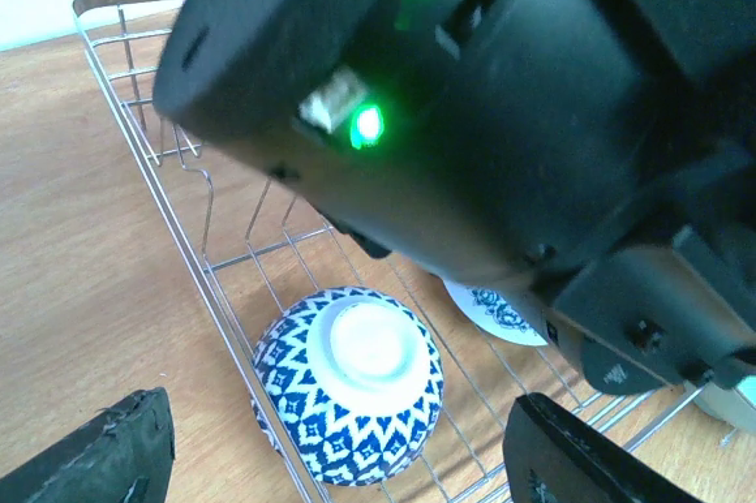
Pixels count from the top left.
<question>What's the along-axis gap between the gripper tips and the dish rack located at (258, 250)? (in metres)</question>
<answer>0.270 m.</answer>
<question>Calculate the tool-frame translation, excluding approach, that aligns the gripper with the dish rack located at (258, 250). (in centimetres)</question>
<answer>Left 6.2 cm; down 10.3 cm.</answer>
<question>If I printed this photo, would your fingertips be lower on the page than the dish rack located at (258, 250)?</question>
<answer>Yes.</answer>
